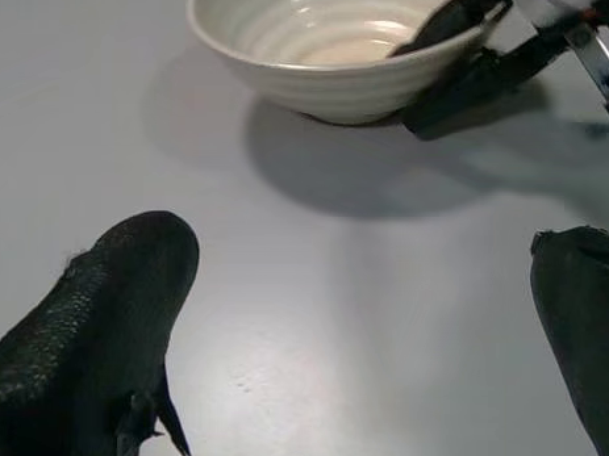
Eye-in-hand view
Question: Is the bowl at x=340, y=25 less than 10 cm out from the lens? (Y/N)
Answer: N

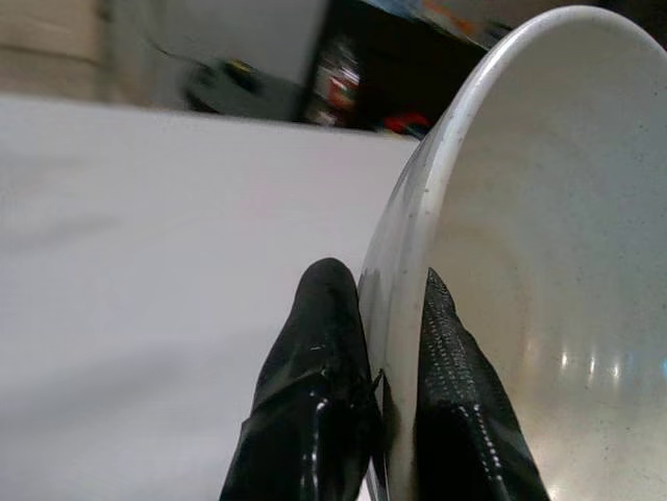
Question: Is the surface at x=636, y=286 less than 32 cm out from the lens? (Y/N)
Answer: Y

